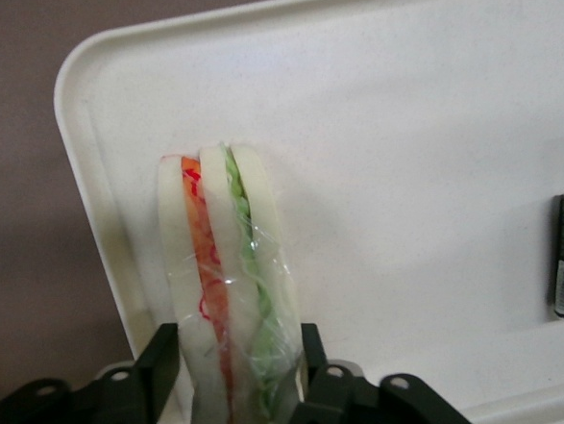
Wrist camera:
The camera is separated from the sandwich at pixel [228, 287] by 0.141m.
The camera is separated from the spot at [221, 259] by 0.145m.
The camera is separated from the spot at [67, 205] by 0.190m.
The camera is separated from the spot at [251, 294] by 0.140m.
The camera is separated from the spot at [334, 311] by 0.211m.
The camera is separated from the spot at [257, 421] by 0.126m.
